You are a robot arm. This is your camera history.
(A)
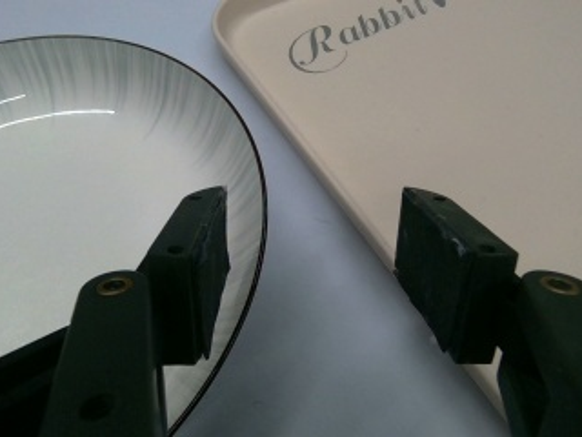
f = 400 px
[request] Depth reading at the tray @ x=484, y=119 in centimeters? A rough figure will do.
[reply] approximately 17 centimetres
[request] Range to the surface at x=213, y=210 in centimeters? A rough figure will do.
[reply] approximately 9 centimetres
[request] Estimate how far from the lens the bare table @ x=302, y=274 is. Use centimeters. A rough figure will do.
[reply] approximately 14 centimetres
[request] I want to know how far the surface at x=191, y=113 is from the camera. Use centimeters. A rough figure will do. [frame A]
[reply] approximately 16 centimetres
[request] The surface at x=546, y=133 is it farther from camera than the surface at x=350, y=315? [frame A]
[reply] yes
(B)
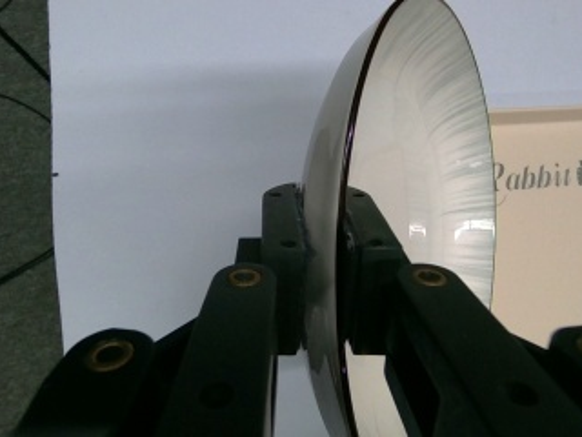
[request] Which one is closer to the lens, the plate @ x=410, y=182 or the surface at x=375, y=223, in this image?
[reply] the surface at x=375, y=223
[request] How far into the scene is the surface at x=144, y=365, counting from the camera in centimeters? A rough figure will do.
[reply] approximately 6 centimetres
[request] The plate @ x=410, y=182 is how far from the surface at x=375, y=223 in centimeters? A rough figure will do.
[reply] approximately 11 centimetres
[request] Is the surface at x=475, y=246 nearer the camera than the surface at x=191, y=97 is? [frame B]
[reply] yes
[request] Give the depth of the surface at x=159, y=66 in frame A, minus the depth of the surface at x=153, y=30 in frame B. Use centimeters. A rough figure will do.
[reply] -9 centimetres
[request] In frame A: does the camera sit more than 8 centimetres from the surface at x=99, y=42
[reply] yes
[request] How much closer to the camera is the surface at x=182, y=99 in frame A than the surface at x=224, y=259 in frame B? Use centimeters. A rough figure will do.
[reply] 8 centimetres
